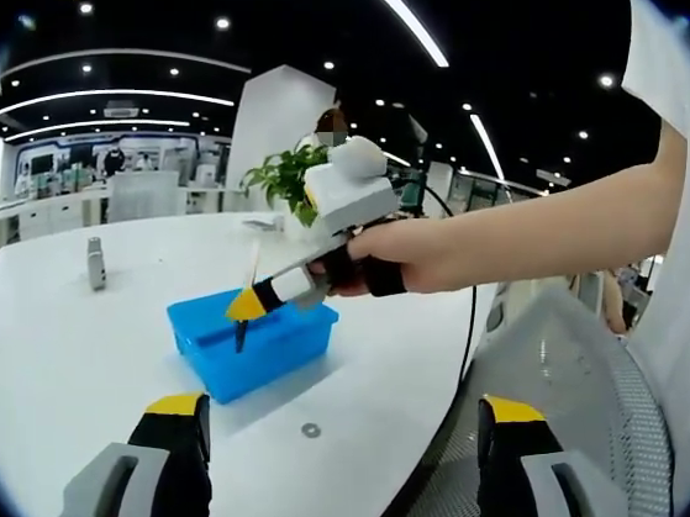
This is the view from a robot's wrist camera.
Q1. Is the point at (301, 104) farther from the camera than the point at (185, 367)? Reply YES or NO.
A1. YES

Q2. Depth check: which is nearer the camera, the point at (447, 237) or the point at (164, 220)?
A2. point at (447, 237)

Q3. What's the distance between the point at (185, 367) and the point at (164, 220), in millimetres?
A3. 874

